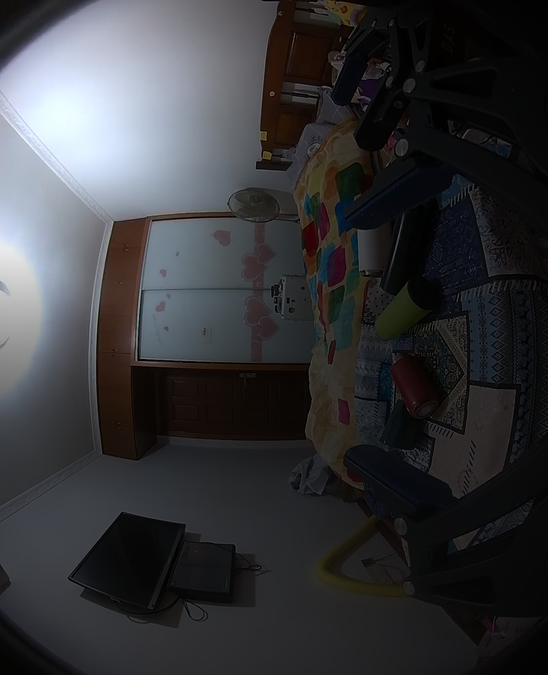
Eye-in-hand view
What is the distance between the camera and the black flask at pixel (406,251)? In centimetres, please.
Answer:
39.6 centimetres.
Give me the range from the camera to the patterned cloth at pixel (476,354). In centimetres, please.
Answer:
27.8 centimetres.
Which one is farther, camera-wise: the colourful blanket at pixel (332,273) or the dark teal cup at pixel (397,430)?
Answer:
The colourful blanket.
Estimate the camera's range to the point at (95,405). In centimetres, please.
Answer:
216.1 centimetres.
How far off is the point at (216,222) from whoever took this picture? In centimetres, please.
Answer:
238.9 centimetres.
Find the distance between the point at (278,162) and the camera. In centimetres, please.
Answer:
158.5 centimetres.
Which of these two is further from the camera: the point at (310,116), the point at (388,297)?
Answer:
The point at (310,116).
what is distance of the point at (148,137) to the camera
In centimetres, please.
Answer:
119.4 centimetres.
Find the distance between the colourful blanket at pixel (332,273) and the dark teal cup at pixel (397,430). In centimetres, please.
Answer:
75.5 centimetres.
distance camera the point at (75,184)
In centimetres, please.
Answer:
145.9 centimetres.
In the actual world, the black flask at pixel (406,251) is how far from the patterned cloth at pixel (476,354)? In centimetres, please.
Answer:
21.7 centimetres.
